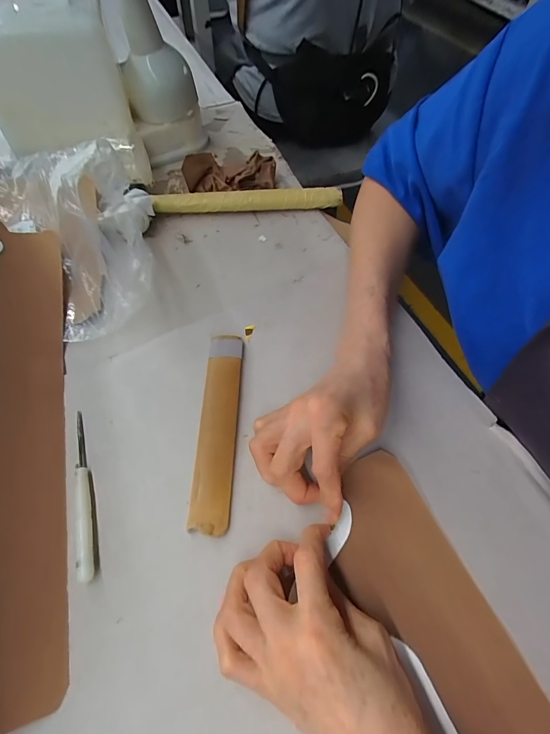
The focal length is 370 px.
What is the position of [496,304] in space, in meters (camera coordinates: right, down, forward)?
(0.159, -0.045, 0.266)

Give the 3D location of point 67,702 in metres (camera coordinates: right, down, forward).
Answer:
(-0.125, 0.201, 0.222)

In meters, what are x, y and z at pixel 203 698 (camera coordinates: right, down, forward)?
(-0.044, 0.202, 0.225)

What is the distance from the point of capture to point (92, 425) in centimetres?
32.0

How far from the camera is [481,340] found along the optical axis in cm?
29.0

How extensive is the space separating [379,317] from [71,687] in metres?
0.326

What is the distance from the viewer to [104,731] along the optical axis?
0.709ft

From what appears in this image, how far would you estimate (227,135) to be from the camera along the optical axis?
0.571 metres

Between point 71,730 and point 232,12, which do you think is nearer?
point 71,730

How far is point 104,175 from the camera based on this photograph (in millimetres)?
405

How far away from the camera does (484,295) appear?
0.272 meters

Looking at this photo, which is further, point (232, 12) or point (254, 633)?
point (232, 12)

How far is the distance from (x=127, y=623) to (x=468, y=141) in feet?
1.321

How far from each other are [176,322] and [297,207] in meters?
0.226

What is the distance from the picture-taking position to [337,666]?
188mm

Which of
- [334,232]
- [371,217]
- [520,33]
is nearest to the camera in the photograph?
[520,33]

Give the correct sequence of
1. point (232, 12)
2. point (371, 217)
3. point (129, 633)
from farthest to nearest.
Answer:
point (232, 12) → point (371, 217) → point (129, 633)

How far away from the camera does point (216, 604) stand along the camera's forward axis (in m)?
0.257

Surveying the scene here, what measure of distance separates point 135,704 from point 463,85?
0.449 metres

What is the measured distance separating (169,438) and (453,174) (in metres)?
0.308

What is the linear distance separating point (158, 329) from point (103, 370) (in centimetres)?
6.3

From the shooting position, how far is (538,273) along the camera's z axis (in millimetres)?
232

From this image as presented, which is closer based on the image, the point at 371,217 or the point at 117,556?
the point at 117,556
